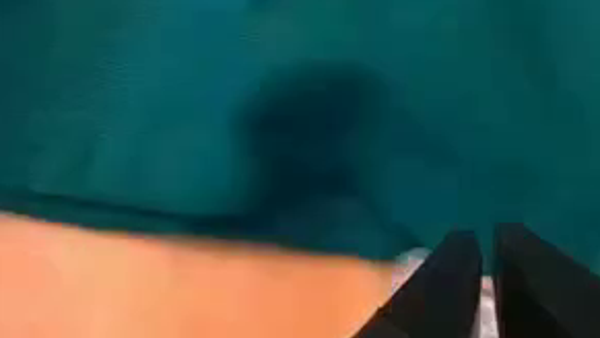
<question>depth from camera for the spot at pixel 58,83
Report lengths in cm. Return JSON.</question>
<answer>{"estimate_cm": 13.4}</answer>
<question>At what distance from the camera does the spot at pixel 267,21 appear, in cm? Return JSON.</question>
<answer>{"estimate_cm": 13.3}</answer>
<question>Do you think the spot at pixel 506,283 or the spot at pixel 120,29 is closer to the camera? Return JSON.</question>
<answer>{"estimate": "spot at pixel 506,283"}</answer>
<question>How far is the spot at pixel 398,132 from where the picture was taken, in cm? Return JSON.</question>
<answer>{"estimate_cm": 13.4}</answer>
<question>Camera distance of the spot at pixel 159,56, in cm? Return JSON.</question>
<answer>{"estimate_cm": 13.2}</answer>
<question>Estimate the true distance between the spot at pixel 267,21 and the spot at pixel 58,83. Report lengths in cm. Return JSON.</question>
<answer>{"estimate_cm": 4.0}</answer>
